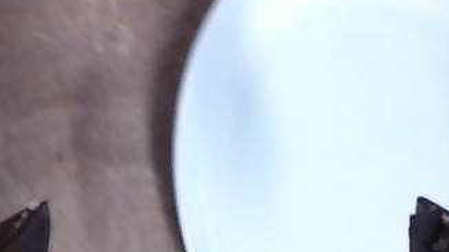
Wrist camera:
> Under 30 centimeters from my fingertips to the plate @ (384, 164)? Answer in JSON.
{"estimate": true}
